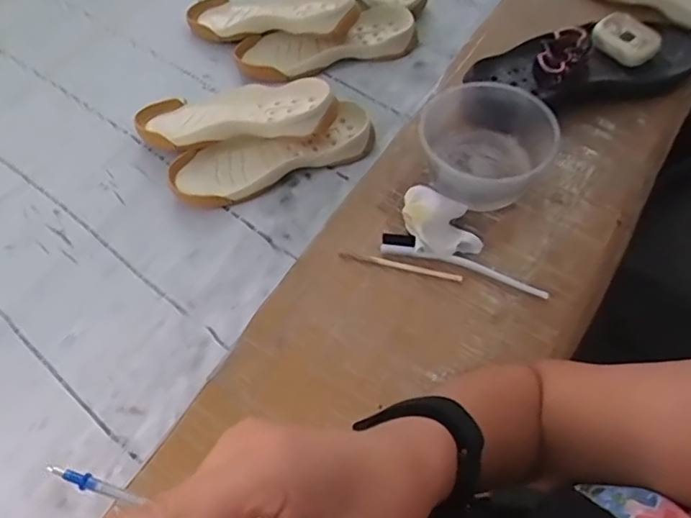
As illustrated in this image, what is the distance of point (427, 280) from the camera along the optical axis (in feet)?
1.865

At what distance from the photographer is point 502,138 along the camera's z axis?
0.619 metres

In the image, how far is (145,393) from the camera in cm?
54.7

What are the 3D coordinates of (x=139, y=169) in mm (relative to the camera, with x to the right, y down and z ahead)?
(-255, -111, 699)

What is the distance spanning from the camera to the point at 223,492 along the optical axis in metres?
0.170

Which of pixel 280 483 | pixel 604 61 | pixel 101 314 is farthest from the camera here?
pixel 604 61

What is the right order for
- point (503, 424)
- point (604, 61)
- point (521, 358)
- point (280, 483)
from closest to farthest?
point (280, 483)
point (503, 424)
point (521, 358)
point (604, 61)

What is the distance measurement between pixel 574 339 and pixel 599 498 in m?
0.280

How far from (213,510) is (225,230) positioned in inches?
19.75

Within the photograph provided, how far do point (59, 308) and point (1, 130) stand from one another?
0.302 m

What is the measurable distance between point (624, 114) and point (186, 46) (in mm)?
599

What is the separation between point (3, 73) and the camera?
801 mm

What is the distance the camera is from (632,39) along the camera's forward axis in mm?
675

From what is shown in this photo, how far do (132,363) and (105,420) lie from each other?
0.059 m

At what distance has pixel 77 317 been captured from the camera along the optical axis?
59.3cm

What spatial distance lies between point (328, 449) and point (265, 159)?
1.759ft

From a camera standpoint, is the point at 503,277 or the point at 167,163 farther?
the point at 167,163

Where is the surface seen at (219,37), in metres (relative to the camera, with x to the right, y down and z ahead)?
(-0.182, -0.318, 0.813)

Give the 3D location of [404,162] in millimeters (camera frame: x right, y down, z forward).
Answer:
(70, -115, 669)

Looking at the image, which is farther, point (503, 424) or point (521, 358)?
point (521, 358)

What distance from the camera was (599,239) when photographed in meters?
0.598

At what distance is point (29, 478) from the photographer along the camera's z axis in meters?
0.508

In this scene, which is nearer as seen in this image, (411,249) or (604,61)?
(411,249)
